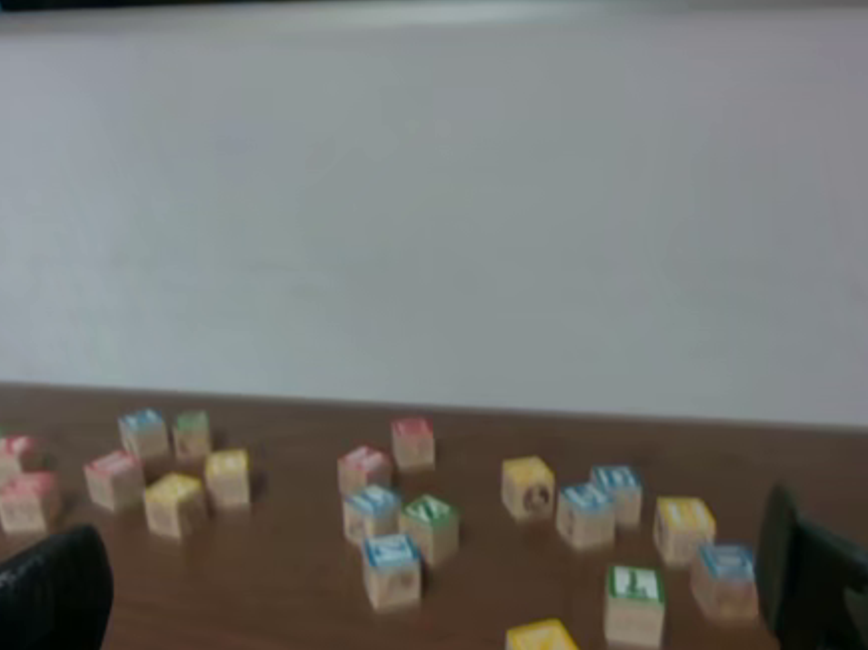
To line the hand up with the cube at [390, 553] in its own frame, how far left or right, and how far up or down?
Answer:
left by 0.023 m and down by 0.201 m
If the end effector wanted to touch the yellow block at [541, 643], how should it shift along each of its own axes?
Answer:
right by 0.056 m, down by 0.195 m and forward by 0.159 m
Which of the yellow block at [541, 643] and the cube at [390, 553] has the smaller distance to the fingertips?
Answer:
yellow block
